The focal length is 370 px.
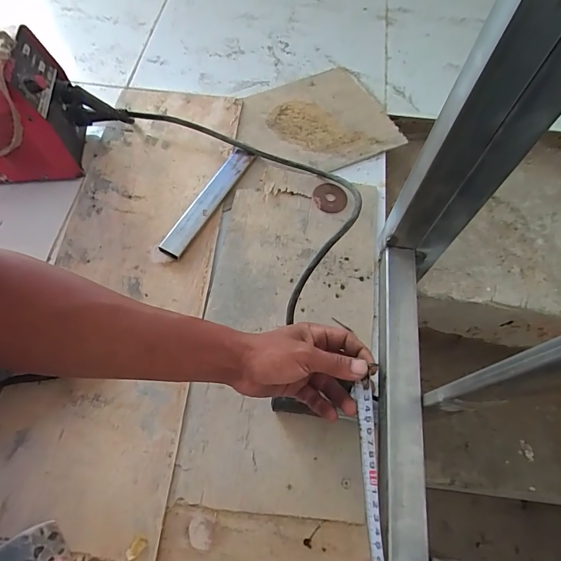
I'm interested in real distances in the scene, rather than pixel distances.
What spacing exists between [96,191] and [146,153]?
0.103 meters

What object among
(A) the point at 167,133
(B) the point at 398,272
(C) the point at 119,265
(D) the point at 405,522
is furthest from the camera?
(A) the point at 167,133

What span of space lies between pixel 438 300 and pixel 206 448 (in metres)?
0.426

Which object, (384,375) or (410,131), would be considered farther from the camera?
(410,131)

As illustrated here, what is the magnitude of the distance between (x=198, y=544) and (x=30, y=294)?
1.024 ft

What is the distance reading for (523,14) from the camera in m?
0.208

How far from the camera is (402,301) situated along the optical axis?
400 millimetres

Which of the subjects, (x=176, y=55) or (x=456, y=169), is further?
(x=176, y=55)

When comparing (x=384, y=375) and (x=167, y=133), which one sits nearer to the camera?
(x=384, y=375)

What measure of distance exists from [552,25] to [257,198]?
1.397 ft

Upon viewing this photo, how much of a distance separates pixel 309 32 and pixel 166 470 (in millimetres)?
863

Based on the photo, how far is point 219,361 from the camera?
13.91 inches

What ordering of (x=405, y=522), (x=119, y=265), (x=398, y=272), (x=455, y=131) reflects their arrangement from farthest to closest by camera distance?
(x=119, y=265)
(x=398, y=272)
(x=405, y=522)
(x=455, y=131)

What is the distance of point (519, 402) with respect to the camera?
2.415 feet

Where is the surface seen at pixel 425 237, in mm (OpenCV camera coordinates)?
(158, -47, 407)

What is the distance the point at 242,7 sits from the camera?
845 millimetres

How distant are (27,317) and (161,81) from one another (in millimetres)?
626

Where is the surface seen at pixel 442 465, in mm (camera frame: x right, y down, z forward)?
(296, 337, 677)

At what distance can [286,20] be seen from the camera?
839 millimetres

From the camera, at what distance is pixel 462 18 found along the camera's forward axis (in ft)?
2.766

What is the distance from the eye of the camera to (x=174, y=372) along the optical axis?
0.351 metres

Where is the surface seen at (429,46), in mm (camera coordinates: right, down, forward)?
(311, -488, 776)

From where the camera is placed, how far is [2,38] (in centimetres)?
46.1
